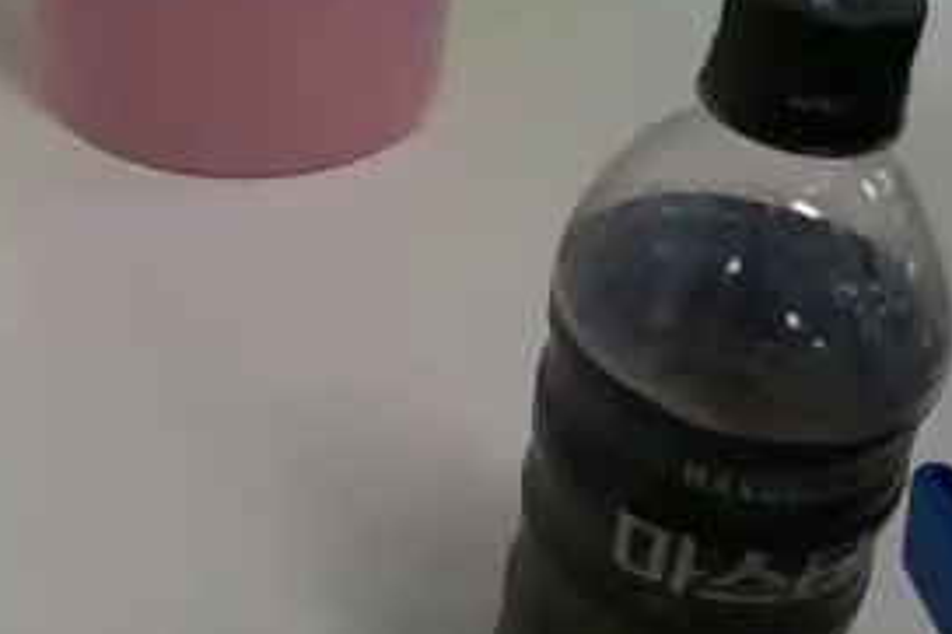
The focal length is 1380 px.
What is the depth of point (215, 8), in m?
0.443
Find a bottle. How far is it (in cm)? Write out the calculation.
Pixel: (729, 408)
Edge pixels: (540, 361), (921, 422)
Size in pixels = √((921 − 540)² + (422 − 361)²) = 386 px
Physical size ≈ 6.4 cm
Distance = focal length × physical size ÷ size in pixels = 1380 × 6.4 ÷ 386 = 22.9 cm
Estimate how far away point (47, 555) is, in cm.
33.6
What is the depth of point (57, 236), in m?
0.446
